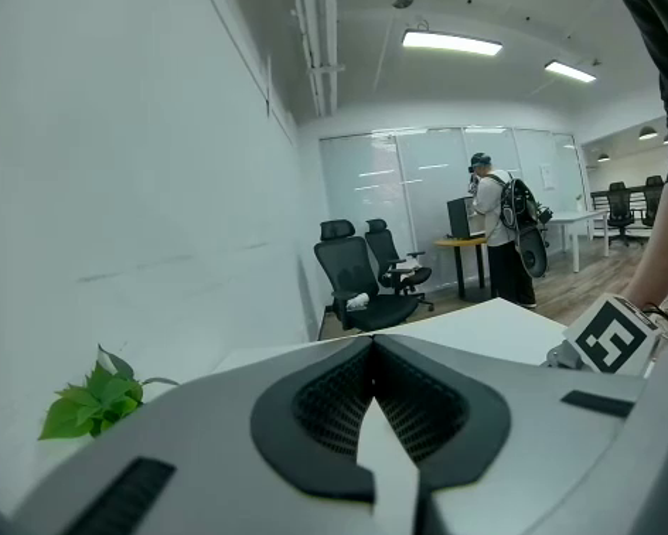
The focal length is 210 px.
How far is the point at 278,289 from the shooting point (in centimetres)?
131.1

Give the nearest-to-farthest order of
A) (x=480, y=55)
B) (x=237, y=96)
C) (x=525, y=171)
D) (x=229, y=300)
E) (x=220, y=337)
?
(x=220, y=337), (x=229, y=300), (x=237, y=96), (x=480, y=55), (x=525, y=171)

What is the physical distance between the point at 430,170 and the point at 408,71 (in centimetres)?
163.8

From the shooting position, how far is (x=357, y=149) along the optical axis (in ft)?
8.634

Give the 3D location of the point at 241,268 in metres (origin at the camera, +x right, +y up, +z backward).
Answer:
(-0.393, -0.009, -0.893)

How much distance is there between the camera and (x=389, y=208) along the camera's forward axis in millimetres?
2786

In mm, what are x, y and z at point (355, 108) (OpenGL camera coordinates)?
(250, 2223, -2479)

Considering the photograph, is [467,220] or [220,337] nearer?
[220,337]

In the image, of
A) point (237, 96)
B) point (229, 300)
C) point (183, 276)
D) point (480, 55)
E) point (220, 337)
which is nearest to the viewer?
point (183, 276)

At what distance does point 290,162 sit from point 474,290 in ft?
9.489

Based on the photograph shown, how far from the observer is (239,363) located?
23.16 inches

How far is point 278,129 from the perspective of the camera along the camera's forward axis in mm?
1687

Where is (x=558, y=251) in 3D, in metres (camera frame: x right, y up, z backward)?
(4.040, 0.143, -2.639)

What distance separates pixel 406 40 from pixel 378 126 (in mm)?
1252

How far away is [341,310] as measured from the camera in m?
1.565

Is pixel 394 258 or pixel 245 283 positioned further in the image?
pixel 394 258

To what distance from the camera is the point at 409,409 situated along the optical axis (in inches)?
3.22

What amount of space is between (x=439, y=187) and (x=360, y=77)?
203.8cm

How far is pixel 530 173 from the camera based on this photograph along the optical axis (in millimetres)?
2493

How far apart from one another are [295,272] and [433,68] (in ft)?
11.811

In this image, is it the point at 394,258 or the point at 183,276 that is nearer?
the point at 183,276

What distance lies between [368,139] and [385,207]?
1.001 meters

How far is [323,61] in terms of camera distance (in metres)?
1.545
